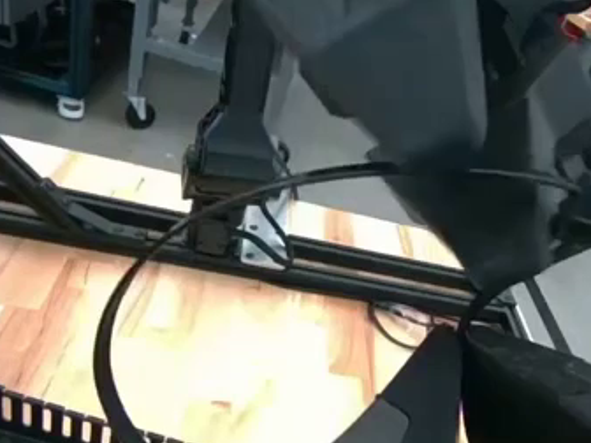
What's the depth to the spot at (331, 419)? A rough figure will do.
Roughly 51 centimetres from the viewpoint.
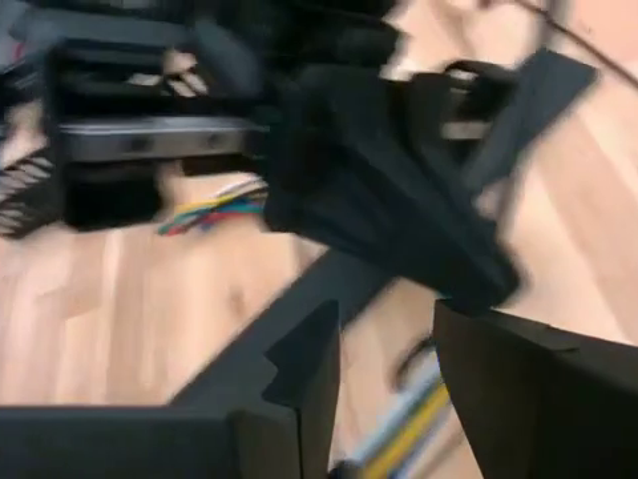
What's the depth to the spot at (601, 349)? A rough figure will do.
Roughly 6 centimetres from the viewpoint.
